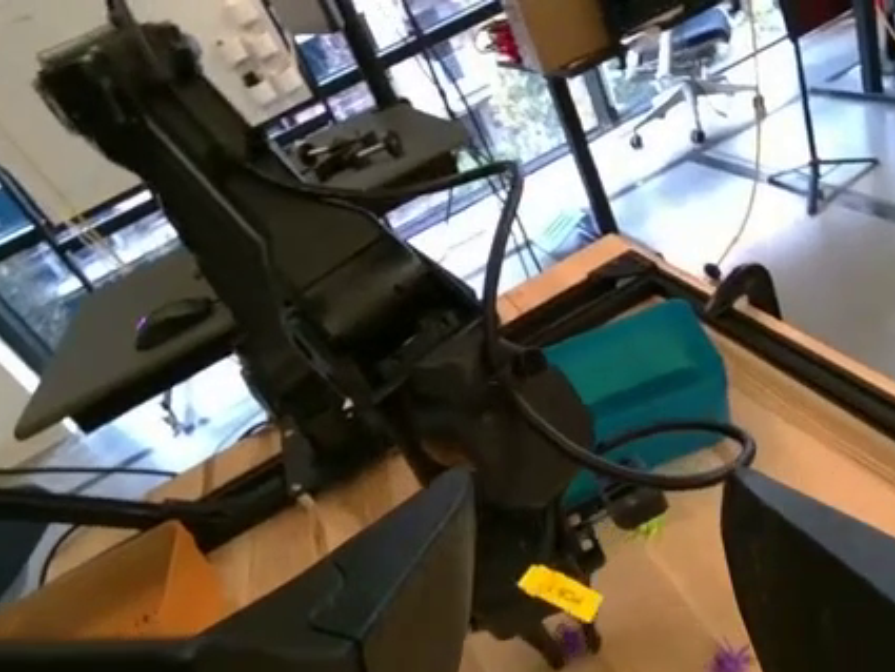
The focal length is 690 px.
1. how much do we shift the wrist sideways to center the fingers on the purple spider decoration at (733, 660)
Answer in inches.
Right 3.9 in.
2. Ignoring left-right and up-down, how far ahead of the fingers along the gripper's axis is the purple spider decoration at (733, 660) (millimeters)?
214 mm.
